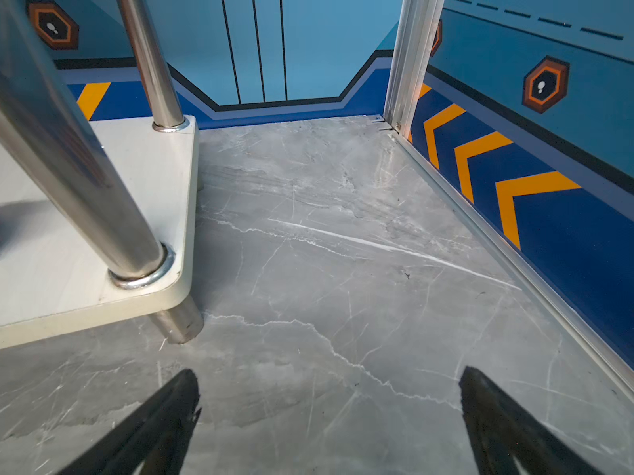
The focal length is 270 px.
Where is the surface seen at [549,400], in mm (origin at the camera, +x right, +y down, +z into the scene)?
(147, 97, 165)

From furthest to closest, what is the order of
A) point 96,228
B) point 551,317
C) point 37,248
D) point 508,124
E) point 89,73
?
point 89,73 → point 508,124 → point 551,317 → point 37,248 → point 96,228

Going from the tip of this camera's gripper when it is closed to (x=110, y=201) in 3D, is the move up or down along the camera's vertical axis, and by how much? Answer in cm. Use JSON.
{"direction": "up", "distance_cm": 6.2}

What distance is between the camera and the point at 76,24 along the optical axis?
12.24 inches

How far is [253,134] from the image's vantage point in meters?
0.381

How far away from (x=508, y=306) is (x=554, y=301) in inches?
3.59

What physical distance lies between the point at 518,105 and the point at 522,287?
19.0cm

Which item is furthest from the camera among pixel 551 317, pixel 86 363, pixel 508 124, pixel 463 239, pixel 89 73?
pixel 89 73

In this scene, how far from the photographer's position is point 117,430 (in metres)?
0.070

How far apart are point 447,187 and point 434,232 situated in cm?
15.4

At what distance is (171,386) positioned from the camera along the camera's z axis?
85mm

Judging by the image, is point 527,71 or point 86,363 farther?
point 527,71

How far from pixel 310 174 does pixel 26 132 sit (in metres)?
0.252

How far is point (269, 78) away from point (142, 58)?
222 mm

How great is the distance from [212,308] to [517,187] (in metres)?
0.339

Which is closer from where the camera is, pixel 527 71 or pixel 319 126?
pixel 527 71

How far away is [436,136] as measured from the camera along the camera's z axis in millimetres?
409

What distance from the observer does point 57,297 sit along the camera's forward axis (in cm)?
13.4

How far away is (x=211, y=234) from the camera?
0.828 ft

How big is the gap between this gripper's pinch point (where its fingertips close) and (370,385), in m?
0.090

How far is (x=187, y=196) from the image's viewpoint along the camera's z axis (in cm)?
18.3

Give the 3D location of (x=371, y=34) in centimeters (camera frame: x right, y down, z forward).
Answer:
(8.5, -29.1, 39.6)

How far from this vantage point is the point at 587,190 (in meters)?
0.232

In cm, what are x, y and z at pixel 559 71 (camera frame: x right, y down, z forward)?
(22.8, -14.6, 23.6)

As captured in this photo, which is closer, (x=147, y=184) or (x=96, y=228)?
(x=96, y=228)

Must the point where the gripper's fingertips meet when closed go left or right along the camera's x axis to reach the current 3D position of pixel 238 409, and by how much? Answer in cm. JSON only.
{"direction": "left", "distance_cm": 4.9}

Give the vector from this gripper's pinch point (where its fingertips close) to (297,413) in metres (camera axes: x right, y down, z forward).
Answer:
(-0.014, 0.049, 0.065)
